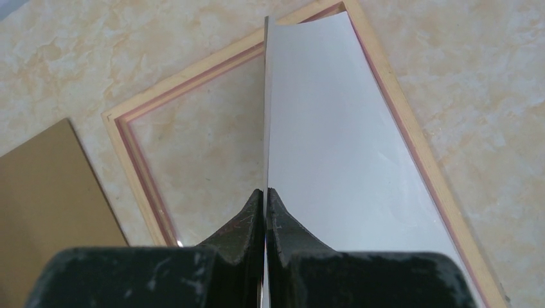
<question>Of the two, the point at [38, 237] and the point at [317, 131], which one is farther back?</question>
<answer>the point at [38, 237]</answer>
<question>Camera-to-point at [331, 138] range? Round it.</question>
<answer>13 inches</answer>
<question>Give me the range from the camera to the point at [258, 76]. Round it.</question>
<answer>13 inches</answer>
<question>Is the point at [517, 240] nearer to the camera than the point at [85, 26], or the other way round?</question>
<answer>the point at [517, 240]</answer>
